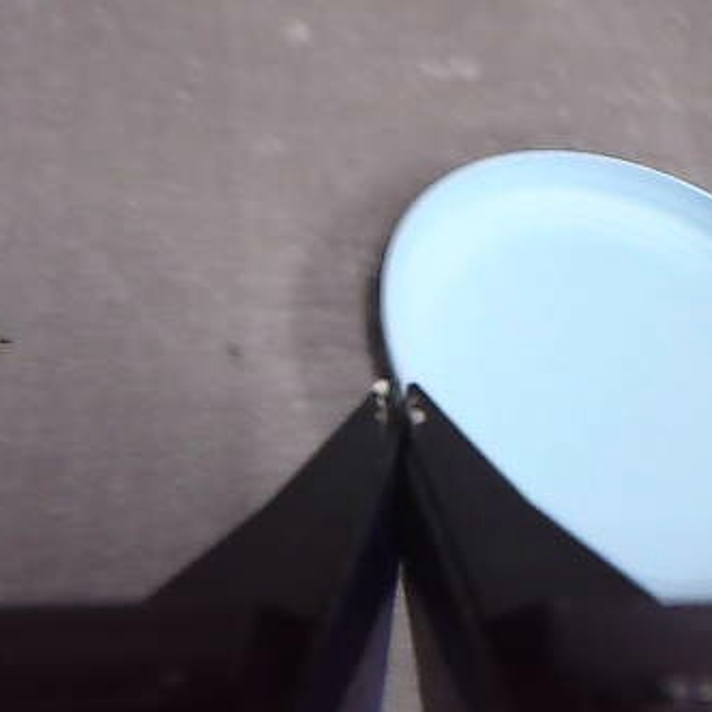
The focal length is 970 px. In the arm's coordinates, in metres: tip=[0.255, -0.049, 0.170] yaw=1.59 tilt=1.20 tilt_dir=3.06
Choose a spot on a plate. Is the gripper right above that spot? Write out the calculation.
Plate: at (646, 359)
Going straight down, the gripper lands: below the image
Error right in the image ≈ 0.142 m
Error up in the image ≈ 0.166 m
Image right, in the arm's axes = (cos(yaw), sin(yaw)) = (cos(1.59), sin(1.59)) = (-0.019, 1.000)
Image up, in the arm's axes = (-sin(yaw), cos(yaw)) = (-1.000, -0.019)
Move = error right × image right + error up × image up = 0.142 × (-0.019, 1.000) + 0.166 × (-1.000, -0.019) = (-0.169, 0.139) m
New position = tip + move = (0.255, -0.049) + (-0.169, 0.139) = (0.086, 0.090) m
Distance to move = √((-0.169)² + 0.139²) = 0.219 m
Lined up (within 0.02 m)? 0.219 ≥ 0.02, so no
